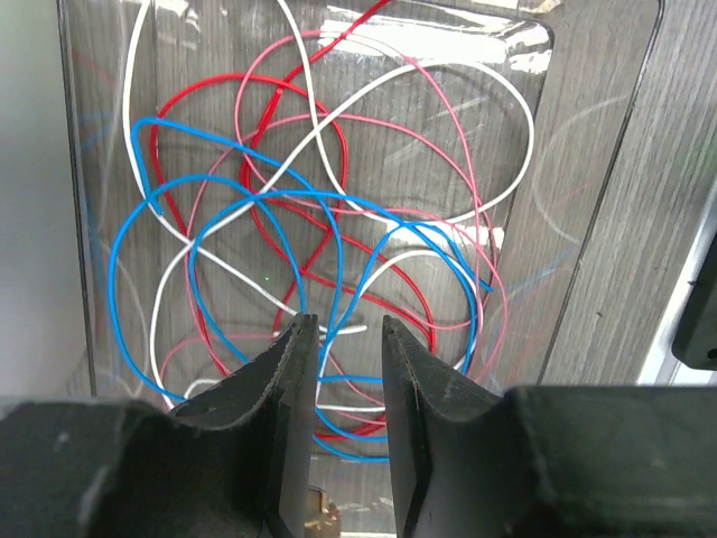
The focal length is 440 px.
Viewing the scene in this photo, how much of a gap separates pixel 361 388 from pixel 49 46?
0.188 metres

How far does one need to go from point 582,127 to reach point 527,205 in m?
0.039

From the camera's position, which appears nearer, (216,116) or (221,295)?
(216,116)

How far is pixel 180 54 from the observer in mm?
166

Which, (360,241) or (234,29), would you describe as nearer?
(234,29)

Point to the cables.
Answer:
[260,200]

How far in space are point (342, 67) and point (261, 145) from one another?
4.4 cm

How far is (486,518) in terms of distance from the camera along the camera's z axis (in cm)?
4.6

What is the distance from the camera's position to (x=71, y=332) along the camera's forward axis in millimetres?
186

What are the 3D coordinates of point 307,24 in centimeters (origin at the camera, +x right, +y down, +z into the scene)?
(-2.0, -9.4, 16.5)

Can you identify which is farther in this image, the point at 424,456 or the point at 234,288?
the point at 234,288

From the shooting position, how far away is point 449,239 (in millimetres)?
198

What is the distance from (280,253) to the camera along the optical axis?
19.3cm

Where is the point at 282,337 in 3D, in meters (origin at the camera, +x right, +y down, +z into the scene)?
(-0.021, 0.018, 0.119)

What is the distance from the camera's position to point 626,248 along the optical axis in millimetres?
206

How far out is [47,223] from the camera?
154mm

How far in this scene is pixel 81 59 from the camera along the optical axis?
16.5 cm

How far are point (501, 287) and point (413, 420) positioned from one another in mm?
149

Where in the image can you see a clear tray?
(571, 146)
